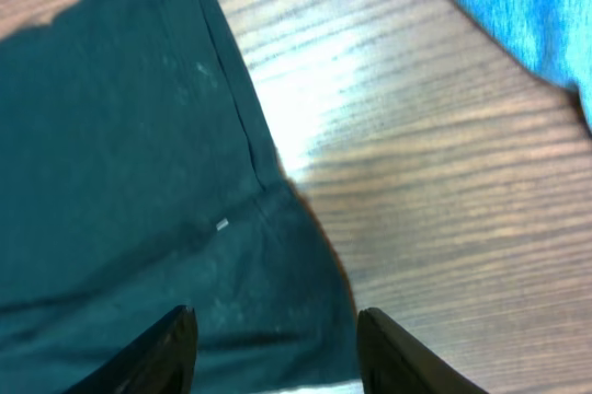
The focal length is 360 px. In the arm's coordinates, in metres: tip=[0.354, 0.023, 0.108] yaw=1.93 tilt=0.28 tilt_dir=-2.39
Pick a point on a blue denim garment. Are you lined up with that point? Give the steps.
Blue denim garment: pixel (565, 36)
Going straight down, the gripper lands at: (297, 221)
Offset right in the image ~ 0.120 m
Offset up in the image ~ 0.096 m
Image right, in the arm's axes = (cos(yaw), sin(yaw)) = (cos(1.93), sin(1.93)) = (-0.352, 0.936)
Image up, in the arm's axes = (-sin(yaw), cos(yaw)) = (-0.936, -0.352)
Move = offset right * image right + offset up * image up = 0.120 * (-0.352, 0.936) + 0.096 * (-0.936, -0.352) = (-0.132, 0.079) m
Target = tip + move = (0.354, 0.023) + (-0.132, 0.079) = (0.222, 0.102) m
Distance to move = sqrt((-0.132)**2 + 0.079**2) = 0.154 m
Lined up (within 0.02 m)? 0.154 >= 0.02, so no
